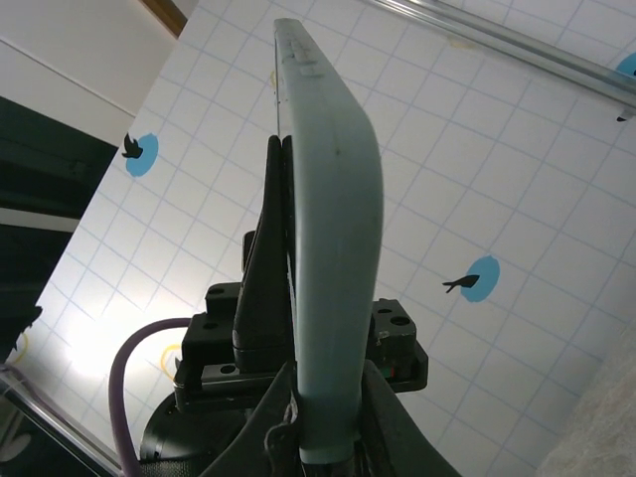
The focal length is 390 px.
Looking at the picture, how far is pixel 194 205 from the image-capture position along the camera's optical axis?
76.8 centimetres

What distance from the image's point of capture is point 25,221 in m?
2.030

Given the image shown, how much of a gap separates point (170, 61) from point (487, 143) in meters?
0.647

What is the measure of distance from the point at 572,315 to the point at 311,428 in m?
0.690

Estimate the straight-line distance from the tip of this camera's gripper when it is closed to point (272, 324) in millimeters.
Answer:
53

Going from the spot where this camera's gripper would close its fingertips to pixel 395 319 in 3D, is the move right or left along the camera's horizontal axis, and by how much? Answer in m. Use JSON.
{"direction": "right", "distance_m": 0.029}

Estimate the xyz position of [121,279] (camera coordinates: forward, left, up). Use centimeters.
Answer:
(78.7, 40.7, -8.3)

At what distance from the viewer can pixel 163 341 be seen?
2.497ft

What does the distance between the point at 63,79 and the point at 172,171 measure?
1407 mm

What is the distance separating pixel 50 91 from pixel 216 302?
2.036 m

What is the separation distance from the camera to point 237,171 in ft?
2.480

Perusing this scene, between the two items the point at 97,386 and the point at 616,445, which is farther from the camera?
the point at 97,386

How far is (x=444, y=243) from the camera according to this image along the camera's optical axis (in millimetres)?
673

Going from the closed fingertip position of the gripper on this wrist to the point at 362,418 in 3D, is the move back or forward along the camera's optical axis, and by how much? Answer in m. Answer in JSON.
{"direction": "back", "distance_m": 0.020}

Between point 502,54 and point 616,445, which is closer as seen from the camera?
point 616,445

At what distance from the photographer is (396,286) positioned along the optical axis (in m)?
0.684

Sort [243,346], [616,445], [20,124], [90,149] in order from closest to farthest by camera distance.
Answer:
1. [243,346]
2. [616,445]
3. [20,124]
4. [90,149]

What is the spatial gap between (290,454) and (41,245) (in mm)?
2706

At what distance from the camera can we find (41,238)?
2223 mm

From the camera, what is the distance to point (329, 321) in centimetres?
6.3

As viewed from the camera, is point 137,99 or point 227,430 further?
point 137,99

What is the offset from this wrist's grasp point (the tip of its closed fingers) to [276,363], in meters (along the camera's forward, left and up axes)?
(0.054, 0.019, -0.013)

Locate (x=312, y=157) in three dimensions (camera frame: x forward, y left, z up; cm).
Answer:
(5.2, 0.1, 1.1)

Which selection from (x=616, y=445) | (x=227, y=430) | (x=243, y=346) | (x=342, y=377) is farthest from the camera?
(x=616, y=445)

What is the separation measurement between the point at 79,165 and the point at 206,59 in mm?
1976

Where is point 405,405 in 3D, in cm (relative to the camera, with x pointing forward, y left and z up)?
(66.4, -14.4, -28.6)

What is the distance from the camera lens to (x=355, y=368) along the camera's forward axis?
0.070m
